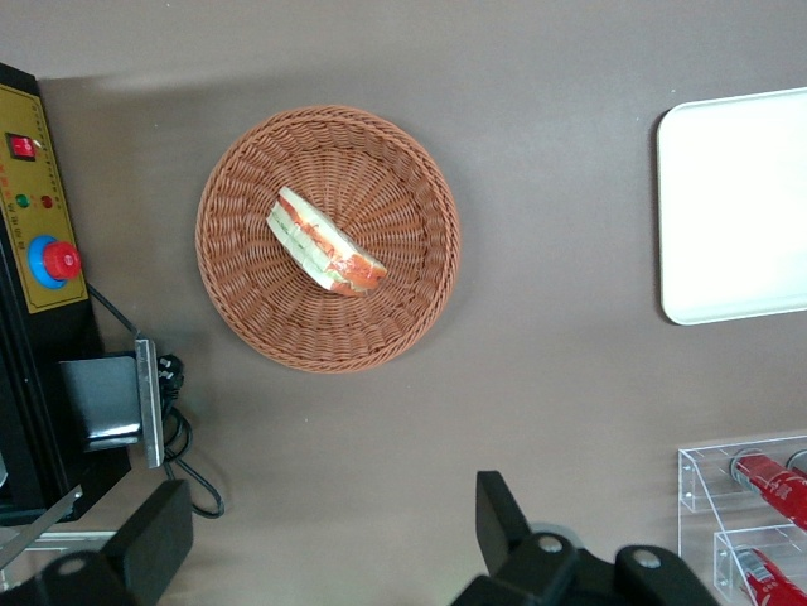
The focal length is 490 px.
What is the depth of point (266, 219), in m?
0.576
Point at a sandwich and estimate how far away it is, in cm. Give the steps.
Position in the image: (325, 244)
Edge pixels: (303, 268), (337, 228)
Apparent size = √((337 - 303)² + (268 - 228)²) = 52 px
True size ≈ 5.3 cm
Depth = focal length · true size / apparent size = 490 · 5.3 / 52 = 49.9 cm
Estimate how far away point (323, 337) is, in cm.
59.2
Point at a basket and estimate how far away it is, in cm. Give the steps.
Position in the image: (241, 303)
Edge pixels: (328, 106), (328, 373)
Apparent size = 373 - 106 = 267 px
True size ≈ 29.5 cm
Depth = focal length · true size / apparent size = 490 · 29.5 / 267 = 54.1 cm
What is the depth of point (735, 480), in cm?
65.6
